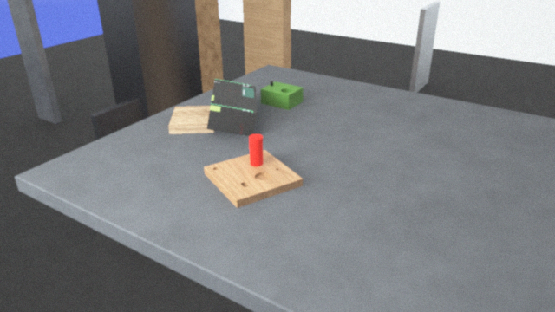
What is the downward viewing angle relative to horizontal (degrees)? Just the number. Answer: 28
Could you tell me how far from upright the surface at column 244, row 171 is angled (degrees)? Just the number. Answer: 90
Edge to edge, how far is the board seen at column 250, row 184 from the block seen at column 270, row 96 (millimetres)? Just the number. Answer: 214
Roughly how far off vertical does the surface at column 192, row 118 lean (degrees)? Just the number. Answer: 90
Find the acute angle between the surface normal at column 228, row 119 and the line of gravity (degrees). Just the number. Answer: 90
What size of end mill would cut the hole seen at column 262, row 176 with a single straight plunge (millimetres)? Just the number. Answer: 25
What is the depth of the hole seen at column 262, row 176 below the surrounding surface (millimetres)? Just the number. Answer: 5
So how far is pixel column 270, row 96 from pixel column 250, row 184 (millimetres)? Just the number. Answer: 349
